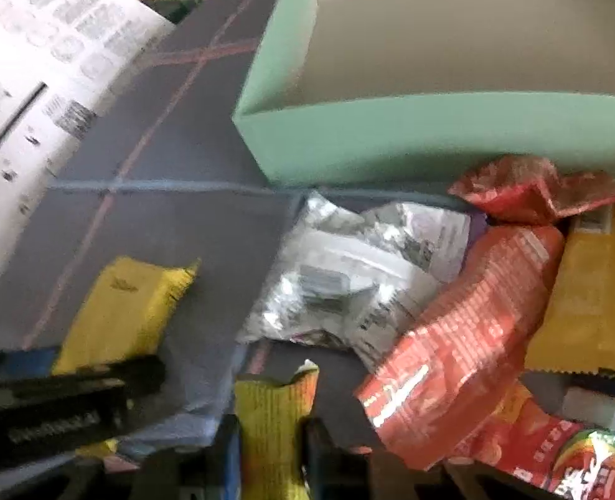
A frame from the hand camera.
Between the yellow-green wrapper near x=277, y=459 and point x=421, y=37, the lens is nearest to the yellow-green wrapper near x=277, y=459.
When point x=261, y=130 and point x=492, y=390 are compared by distance to the camera, the closer is point x=492, y=390.
Of the pair point x=268, y=167 and point x=469, y=474, the one farther out is point x=268, y=167.
